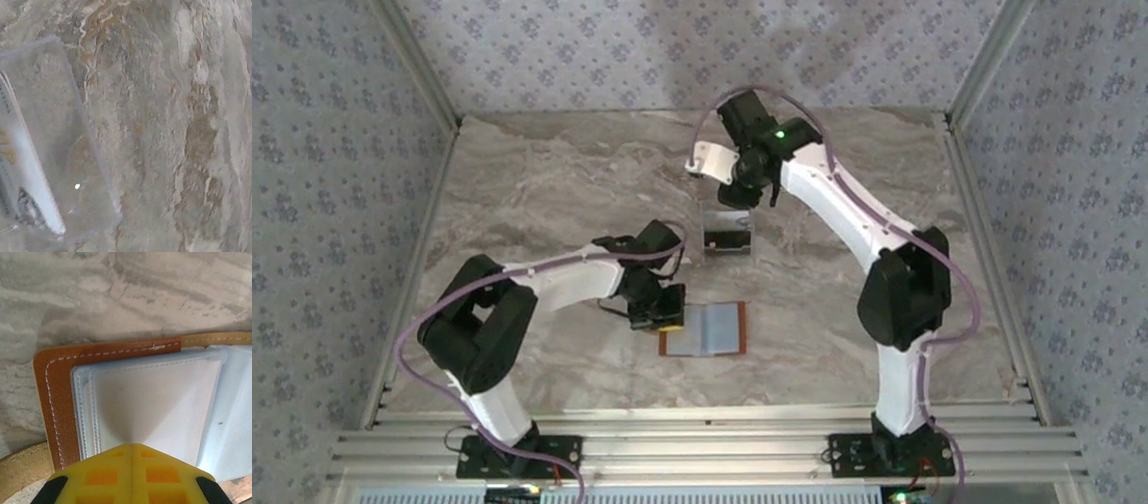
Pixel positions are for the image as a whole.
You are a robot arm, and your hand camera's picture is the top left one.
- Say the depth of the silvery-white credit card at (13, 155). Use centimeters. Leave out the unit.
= 20.2
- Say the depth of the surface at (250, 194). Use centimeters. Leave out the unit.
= 34.0
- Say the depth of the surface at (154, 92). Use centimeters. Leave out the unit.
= 29.2
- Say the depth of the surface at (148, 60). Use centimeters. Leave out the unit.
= 28.8
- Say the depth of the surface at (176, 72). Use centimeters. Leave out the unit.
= 29.9
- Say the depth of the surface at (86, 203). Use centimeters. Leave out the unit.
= 27.6
